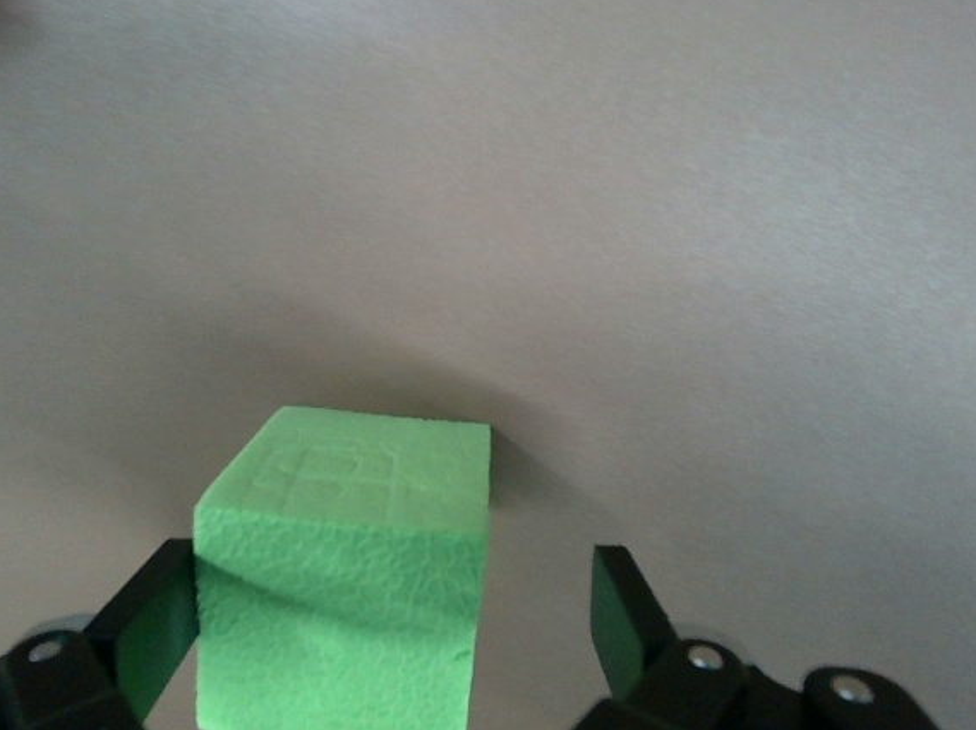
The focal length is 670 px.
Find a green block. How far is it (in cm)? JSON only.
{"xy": [340, 533], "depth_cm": 13.1}
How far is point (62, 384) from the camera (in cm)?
19.4
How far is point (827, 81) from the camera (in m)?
0.160
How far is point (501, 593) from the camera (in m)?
0.200
